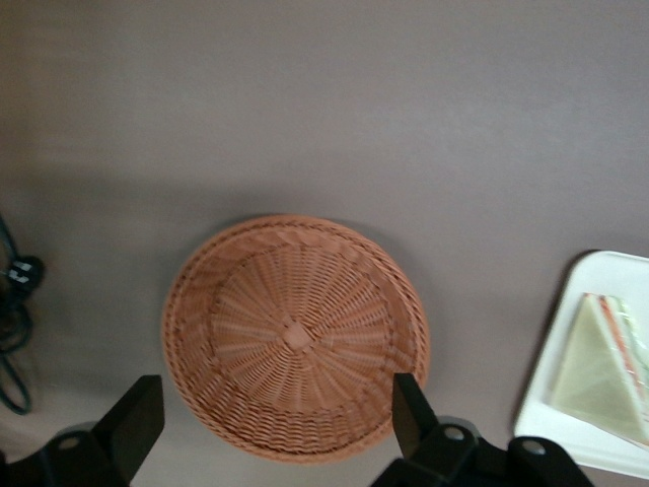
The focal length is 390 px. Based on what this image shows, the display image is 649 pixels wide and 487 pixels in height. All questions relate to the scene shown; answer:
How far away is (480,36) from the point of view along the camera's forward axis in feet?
1.271

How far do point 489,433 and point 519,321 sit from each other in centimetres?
15.6

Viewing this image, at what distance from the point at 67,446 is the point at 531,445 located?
117 millimetres

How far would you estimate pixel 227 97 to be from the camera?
0.422 meters

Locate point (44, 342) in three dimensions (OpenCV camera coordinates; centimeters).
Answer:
(-37.4, 12.4, 51.6)

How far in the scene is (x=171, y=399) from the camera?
52.0 centimetres

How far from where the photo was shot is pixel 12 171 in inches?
18.24

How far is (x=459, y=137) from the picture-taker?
411 millimetres

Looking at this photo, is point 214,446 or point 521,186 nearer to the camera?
point 521,186

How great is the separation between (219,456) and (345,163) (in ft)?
1.397

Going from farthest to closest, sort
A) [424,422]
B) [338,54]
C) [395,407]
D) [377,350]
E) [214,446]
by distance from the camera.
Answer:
[214,446] > [377,350] > [338,54] > [395,407] > [424,422]

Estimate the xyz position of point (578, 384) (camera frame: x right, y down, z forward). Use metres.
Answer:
(0.291, 0.157, 0.452)

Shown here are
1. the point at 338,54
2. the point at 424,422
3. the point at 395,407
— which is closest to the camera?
the point at 424,422

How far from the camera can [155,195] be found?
45.4 centimetres

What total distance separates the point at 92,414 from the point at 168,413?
0.362 feet

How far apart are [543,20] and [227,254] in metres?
0.394

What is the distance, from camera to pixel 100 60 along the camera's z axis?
0.424m

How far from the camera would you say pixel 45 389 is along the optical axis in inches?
21.02

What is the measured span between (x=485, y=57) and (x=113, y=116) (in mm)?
403

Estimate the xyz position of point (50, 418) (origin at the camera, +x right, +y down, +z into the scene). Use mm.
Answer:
(-386, 237, 545)

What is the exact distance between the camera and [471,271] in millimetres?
445

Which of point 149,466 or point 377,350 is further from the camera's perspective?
point 149,466

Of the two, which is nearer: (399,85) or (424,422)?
(424,422)
